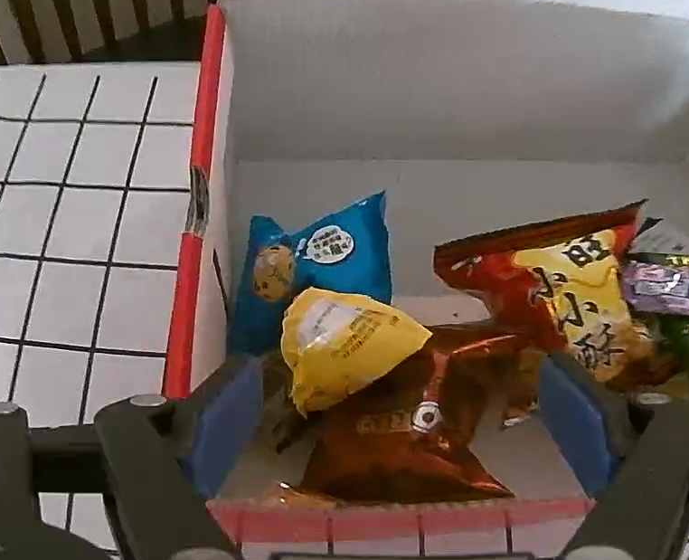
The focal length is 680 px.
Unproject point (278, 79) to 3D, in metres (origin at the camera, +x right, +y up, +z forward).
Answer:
(-0.033, 0.097, 0.319)

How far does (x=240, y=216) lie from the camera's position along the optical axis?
352 millimetres

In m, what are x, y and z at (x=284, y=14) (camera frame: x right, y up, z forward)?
(-0.028, 0.118, 0.287)

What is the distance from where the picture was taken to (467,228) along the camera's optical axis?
357 millimetres

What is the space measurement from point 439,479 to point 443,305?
0.352ft

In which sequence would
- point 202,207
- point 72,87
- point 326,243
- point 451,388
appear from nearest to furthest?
point 202,207
point 451,388
point 326,243
point 72,87

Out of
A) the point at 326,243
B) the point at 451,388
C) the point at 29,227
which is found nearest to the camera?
the point at 451,388

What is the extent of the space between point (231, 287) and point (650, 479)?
0.886ft

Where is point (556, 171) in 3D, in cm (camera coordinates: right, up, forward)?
(12.4, 6.2, 37.9)

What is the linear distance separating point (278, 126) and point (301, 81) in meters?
0.03

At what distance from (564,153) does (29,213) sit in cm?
30.7

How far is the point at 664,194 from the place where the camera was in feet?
1.23

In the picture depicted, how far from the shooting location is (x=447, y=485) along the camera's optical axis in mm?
248

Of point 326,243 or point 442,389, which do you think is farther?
point 326,243

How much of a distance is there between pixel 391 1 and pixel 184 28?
0.70 metres

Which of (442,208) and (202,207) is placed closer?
(202,207)

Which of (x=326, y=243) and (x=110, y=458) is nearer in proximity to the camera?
(x=110, y=458)

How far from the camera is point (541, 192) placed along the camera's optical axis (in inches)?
14.57

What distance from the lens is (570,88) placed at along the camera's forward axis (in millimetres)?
332

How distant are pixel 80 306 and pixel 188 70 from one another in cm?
17.0

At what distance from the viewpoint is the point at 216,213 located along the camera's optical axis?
25.7 centimetres

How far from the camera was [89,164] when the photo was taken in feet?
1.20

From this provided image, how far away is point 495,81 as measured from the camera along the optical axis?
0.33m
